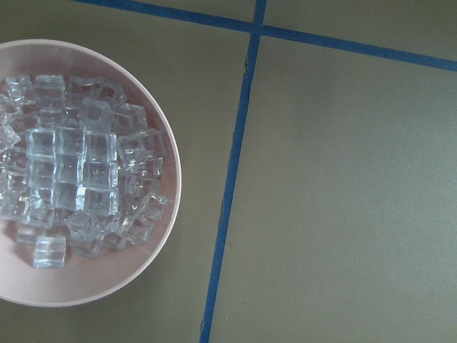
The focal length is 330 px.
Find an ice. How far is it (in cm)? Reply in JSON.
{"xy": [50, 248], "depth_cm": 29.7}
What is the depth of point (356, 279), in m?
0.37
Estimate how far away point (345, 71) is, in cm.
34.2
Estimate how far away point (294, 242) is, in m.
0.36
